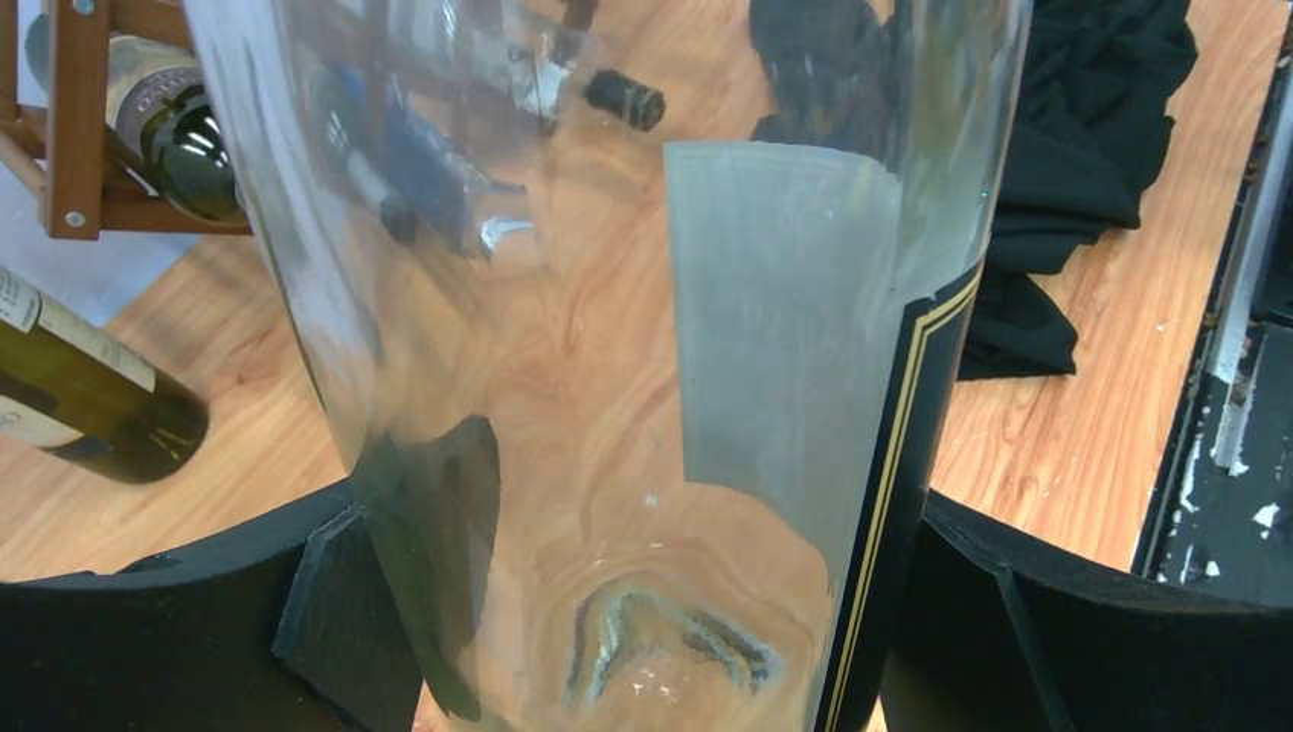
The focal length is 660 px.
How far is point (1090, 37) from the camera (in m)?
0.443
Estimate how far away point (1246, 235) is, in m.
0.423
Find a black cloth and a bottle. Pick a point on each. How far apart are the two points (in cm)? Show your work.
Black cloth: at (1110, 54), depth ≈ 44.0 cm
Bottle: at (96, 407), depth ≈ 38.1 cm
Offset across the image ≈ 67.8 cm
Depth offset = 44.0 - 38.1 = 5.9 cm
Distance = √(offset across the image² + depth offset²) = √(67.8² + 5.9²) = 68.1 cm
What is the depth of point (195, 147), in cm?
33.3
